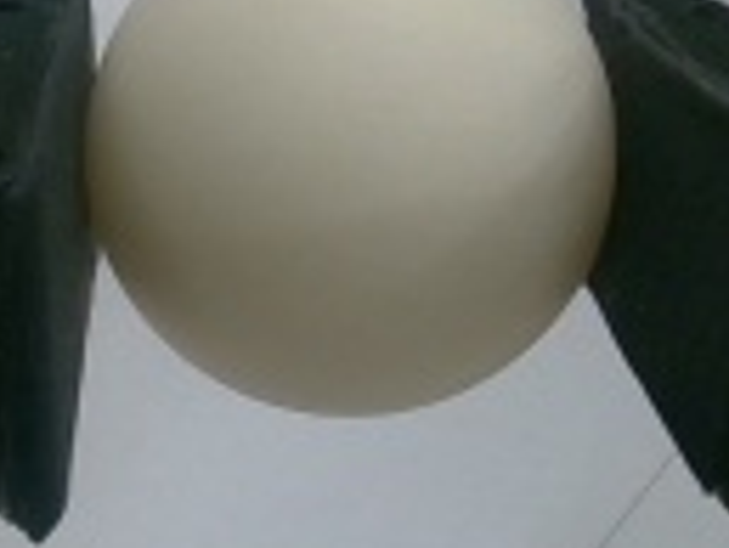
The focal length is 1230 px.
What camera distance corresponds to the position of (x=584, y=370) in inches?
13.25

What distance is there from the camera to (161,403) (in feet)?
0.976

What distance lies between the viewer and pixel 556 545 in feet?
0.981

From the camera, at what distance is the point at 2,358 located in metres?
0.080

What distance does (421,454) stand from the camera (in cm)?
30.6

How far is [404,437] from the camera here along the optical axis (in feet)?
1.011

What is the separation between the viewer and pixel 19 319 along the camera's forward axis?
0.079 m

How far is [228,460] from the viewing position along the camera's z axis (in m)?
0.292
